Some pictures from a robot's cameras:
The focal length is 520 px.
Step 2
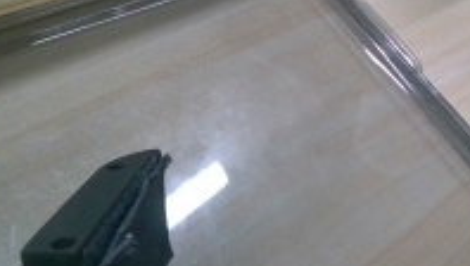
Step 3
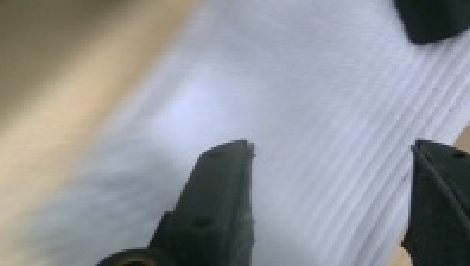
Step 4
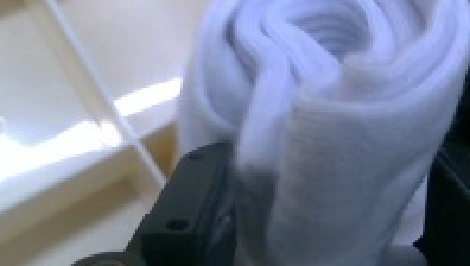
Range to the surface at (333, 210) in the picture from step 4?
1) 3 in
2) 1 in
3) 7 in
1
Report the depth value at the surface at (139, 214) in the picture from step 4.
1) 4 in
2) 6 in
2
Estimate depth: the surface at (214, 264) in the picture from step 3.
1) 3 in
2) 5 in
1
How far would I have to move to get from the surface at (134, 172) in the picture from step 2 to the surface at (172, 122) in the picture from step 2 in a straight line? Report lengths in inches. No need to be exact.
3 in
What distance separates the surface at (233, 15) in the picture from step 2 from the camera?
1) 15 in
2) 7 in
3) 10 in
2
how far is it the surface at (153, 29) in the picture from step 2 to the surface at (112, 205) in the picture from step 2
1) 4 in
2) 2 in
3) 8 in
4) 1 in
1
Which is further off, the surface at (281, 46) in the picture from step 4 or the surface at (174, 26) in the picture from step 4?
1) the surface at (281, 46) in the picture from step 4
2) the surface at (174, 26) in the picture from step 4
2
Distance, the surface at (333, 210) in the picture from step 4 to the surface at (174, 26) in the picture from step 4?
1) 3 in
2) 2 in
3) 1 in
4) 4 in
4
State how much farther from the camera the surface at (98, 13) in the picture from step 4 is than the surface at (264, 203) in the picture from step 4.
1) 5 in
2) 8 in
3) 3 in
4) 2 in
3
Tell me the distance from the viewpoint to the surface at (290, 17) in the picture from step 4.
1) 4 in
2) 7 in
1
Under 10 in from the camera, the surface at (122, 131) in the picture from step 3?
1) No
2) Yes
2
